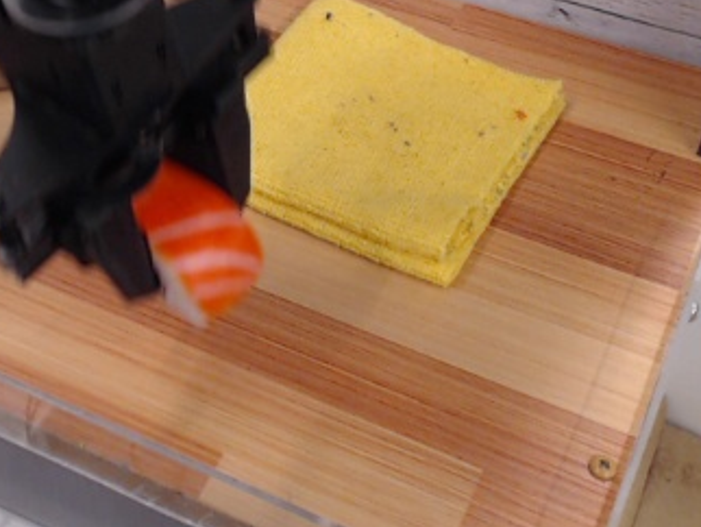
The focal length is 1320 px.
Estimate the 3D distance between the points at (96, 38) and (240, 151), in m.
0.08
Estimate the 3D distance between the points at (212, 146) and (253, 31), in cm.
3.6
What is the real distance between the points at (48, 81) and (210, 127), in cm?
5.1
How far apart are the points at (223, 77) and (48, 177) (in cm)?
6.1
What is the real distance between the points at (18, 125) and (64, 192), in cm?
2.2
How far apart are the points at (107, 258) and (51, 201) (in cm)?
2.2
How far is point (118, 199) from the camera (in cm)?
35.0
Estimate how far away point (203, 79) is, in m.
0.37
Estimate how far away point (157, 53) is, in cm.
33.5
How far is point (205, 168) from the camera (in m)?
0.39
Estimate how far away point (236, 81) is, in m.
0.36
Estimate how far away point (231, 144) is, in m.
0.38
